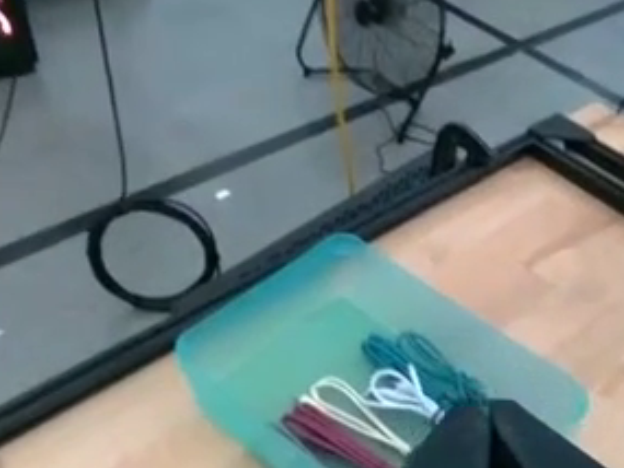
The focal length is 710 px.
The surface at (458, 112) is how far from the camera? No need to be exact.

262 centimeters

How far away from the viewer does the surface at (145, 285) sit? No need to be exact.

182 centimeters

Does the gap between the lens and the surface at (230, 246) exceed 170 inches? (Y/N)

N

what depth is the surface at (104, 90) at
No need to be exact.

256 centimeters

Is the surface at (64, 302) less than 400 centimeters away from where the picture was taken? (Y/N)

Y

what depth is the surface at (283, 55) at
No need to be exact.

286 centimeters

